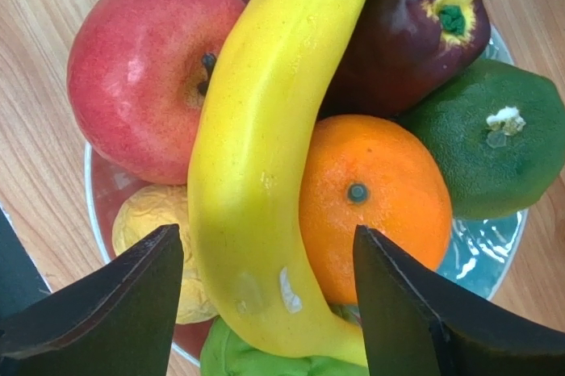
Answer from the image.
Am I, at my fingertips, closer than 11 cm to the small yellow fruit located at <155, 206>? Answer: yes
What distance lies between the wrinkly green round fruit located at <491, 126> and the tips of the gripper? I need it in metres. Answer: 0.118 m.
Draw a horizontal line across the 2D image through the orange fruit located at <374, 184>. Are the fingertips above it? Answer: No.
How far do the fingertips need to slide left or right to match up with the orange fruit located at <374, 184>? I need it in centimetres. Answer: Around 3.6 cm right.
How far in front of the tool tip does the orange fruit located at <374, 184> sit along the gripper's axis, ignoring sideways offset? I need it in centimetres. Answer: Roughly 3.0 cm ahead of the tips.
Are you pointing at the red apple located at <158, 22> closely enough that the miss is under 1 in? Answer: no
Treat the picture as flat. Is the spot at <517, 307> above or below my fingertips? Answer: In the picture, the spot at <517, 307> is below the fingertips.
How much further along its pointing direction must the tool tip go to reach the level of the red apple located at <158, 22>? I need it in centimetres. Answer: I'd say 6.3 cm.
